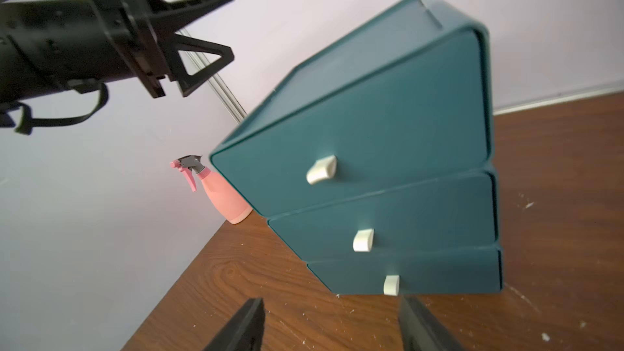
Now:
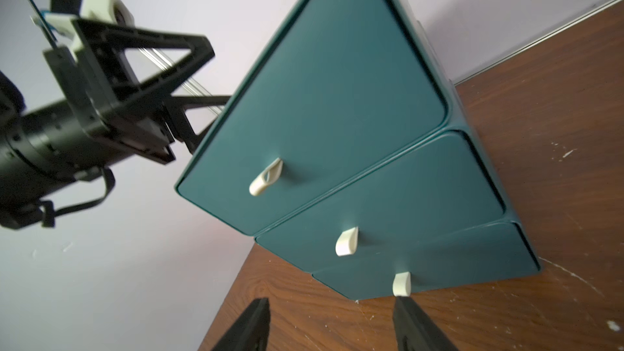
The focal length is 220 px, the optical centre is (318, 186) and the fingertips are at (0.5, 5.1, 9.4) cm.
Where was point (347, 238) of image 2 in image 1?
[365, 237]
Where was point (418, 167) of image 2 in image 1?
[445, 195]
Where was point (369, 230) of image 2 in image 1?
[382, 234]
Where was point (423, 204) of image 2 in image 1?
[435, 224]
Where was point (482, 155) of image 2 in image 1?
[497, 196]
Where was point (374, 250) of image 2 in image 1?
[379, 252]
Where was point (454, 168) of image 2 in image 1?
[472, 203]
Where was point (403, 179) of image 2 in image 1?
[429, 201]
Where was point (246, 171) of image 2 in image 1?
[297, 160]
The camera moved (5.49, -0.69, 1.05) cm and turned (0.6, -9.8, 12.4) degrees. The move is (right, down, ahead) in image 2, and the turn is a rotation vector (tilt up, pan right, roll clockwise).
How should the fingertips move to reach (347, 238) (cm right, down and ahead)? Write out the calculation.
Same point in image 1: (365, 237)
Lens distortion: small
Corrected for the turn = (365, 237) rotated by (-0.6, 9.8, -12.4) degrees = (417, 226)
Shift in x = 417 − 347 = 70 px
Pixels from centre = 417 − 318 = 99 px
Depth = (focal length × move right − pixels from centre × move ahead) ÷ shift = (220 × 5.49 − 99 × 1.05) ÷ 70 = (1207.8 − 103.95) ÷ 70 = 1103.85 ÷ 70 = 15.8 cm
Right of the camera ≈ 2.0 cm
Down from the camera ≈ 3.6 cm
From the fingertips = (right, down, depth) − fingertips = (2.0, 3.6, 15.8) − (0.5, 5.1, 9.4) = (1.5, -1.5, 6.4) cm
Between the fingers? no
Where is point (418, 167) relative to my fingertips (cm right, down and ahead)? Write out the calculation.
Same point in image 1: (445, 195)
Lens distortion: small
Corrected for the turn = (445, 195) rotated by (-0.6, 9.8, -12.4) degrees = (500, 163)
Shift in x = 500 − 418 = 82 px
Pixels from centre = 500 − 318 = 182 px
Depth = (focal length × move right − pixels from centre × move ahead) ÷ shift = (220 × 5.49 − 182 × 1.05) ÷ 82 = (1207.8 − 191.1) ÷ 82 = 1016.7 ÷ 82 = 12.4 cm
Right of the camera = (x − centre x) × depth ÷ focal length = (418 − 318) × 12.4 ÷ 220 = 5.6 cm
Down from the camera = (y − centre y) × depth ÷ focal length = (167 − 186) × 12.4 ÷ 220 = -1.1 cm
From the fingertips = (right, down, depth) − fingertips = (5.6, -1.1, 12.4) − (0.5, 5.1, 9.4) = (5.1, -6.2, 3.0) cm
Between the fingers? no
